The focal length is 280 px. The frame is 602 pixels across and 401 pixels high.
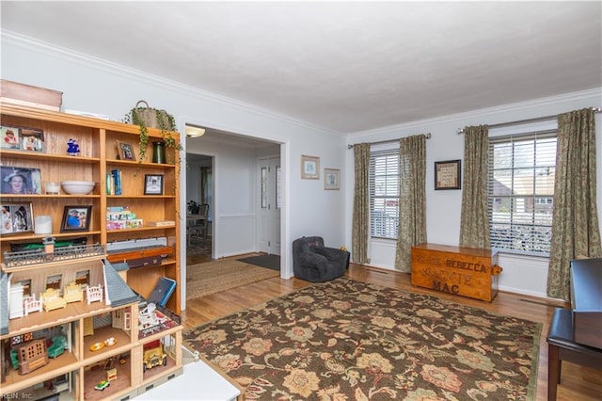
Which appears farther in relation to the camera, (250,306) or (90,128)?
(250,306)

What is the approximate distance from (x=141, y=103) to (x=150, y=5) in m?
1.30

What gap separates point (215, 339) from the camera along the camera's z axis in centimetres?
264

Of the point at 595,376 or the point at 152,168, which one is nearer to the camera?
the point at 595,376

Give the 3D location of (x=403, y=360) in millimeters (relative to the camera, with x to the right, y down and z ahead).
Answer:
(842, 1303, 2322)

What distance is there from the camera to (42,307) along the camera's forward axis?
3.69 ft

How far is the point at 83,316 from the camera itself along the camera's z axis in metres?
1.08

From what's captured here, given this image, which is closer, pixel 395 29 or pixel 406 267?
pixel 395 29

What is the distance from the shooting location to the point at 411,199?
489 cm

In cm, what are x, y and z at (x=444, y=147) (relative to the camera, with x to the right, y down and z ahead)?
(232, -86, 460)

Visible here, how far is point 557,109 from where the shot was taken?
12.0 ft

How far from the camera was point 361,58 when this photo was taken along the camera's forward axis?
2.61 m

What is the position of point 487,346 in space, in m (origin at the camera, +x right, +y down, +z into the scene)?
(1.65, 1.30, 2.52)

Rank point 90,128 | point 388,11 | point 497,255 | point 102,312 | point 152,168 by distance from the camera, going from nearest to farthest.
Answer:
point 102,312
point 388,11
point 90,128
point 152,168
point 497,255

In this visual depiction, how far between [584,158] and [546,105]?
32.2 inches

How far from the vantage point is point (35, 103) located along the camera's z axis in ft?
6.95

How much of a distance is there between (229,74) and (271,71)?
18.3 inches

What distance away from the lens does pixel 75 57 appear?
2.54 meters

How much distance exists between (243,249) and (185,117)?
155 inches

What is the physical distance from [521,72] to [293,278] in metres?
3.92

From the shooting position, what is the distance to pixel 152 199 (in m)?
3.03

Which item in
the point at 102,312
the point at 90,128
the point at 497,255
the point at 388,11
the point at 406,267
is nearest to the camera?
the point at 102,312

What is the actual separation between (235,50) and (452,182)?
147 inches
